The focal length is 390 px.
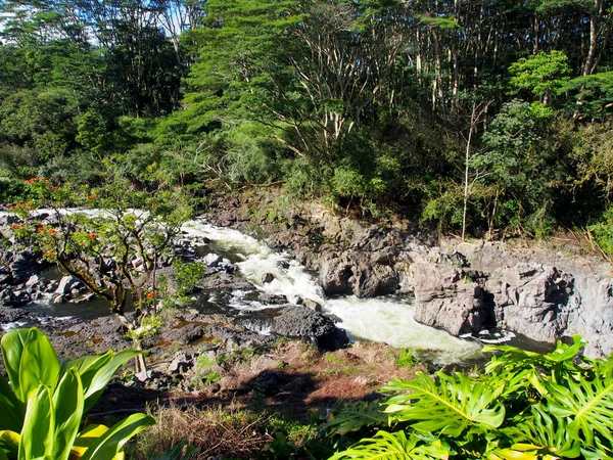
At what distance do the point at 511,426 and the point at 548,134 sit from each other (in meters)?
12.7

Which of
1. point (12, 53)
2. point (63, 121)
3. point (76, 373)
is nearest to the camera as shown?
point (76, 373)

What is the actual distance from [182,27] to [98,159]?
599 inches

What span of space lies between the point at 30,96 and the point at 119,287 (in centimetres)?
2178

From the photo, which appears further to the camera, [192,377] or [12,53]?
[12,53]

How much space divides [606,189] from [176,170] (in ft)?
51.8

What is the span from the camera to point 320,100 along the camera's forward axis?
13.6 m

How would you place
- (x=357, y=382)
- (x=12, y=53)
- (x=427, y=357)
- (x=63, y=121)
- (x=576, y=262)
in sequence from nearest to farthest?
(x=357, y=382), (x=427, y=357), (x=576, y=262), (x=63, y=121), (x=12, y=53)

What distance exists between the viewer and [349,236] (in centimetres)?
1359

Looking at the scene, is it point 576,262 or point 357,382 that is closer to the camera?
point 357,382

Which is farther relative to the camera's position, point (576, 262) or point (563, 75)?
point (563, 75)

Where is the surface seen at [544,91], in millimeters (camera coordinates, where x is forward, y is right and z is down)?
(12289, 7514, -4379)

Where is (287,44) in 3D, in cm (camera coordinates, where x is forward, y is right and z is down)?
(1342, -65, -641)

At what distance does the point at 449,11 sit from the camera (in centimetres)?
1420

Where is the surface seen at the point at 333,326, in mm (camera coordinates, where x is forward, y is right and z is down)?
(8953, 624, 2225)

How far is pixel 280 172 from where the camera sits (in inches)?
679

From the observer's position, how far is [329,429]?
2.35 metres

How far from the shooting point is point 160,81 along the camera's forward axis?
2939 centimetres

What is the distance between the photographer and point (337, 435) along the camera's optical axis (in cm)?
222

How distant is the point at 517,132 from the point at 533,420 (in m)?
11.9

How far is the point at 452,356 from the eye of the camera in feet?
28.1

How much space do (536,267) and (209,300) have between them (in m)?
8.79

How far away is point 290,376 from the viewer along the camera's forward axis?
698cm
